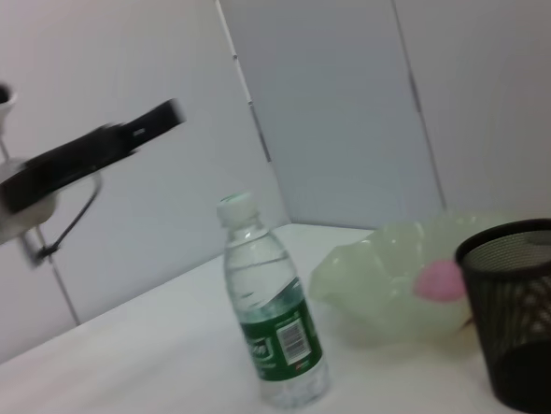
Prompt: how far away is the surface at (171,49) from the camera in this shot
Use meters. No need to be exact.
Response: 0.94 meters.

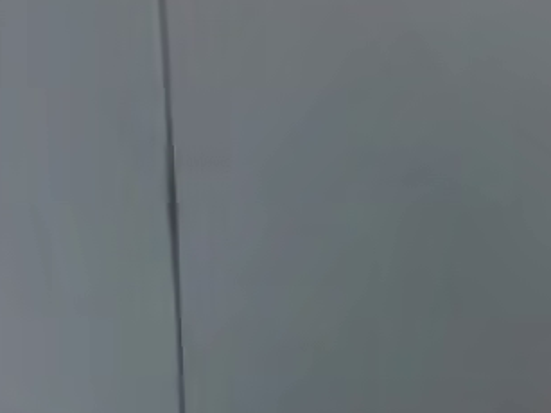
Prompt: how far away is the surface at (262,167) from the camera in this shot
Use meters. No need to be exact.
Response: 0.51 meters.

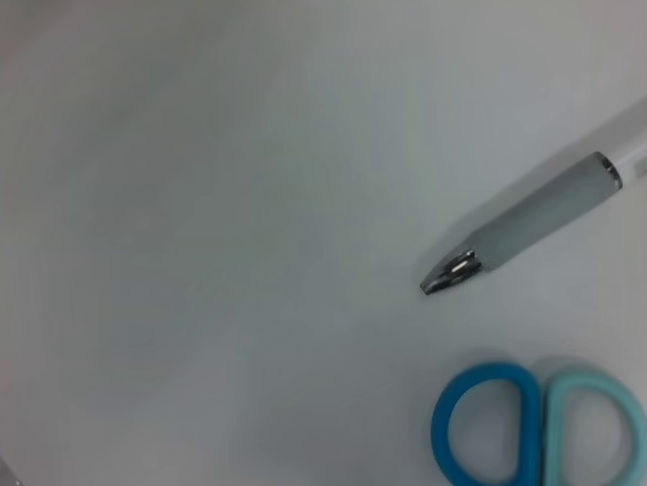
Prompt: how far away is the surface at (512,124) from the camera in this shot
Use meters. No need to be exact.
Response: 0.21 meters.

